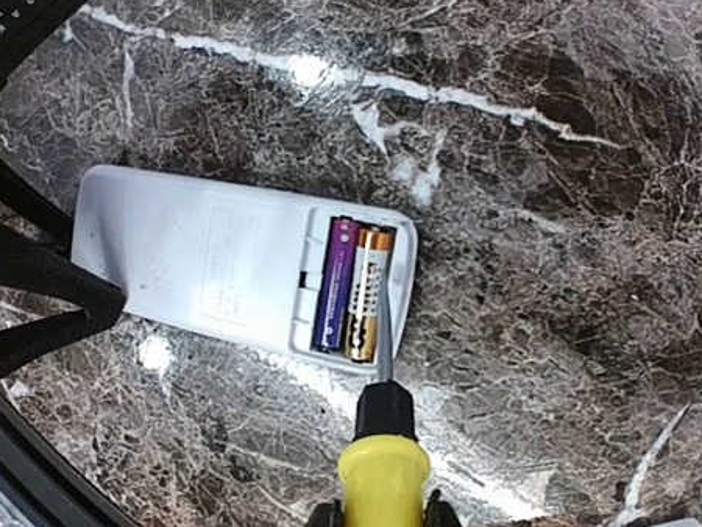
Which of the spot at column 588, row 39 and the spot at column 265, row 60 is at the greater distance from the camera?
spot at column 265, row 60
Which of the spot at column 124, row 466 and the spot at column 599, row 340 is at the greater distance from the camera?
spot at column 124, row 466
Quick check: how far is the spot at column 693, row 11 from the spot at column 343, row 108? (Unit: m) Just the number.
0.137
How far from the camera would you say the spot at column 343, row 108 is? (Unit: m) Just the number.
0.184
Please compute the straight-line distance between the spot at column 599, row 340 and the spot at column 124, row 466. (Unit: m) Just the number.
0.204
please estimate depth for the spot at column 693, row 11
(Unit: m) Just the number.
0.153
